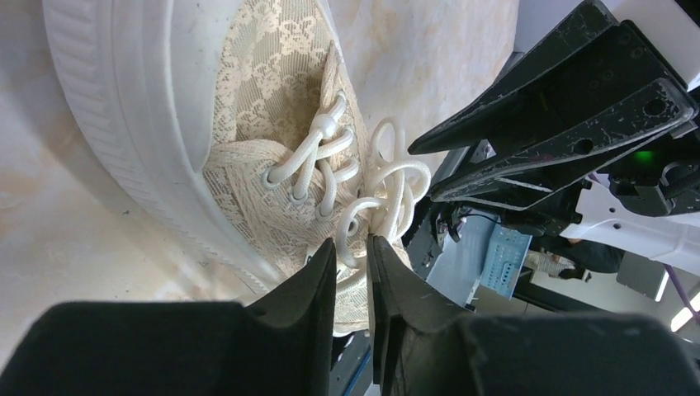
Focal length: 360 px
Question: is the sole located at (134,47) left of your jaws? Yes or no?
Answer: yes

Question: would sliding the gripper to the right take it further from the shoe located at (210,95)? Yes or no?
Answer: yes

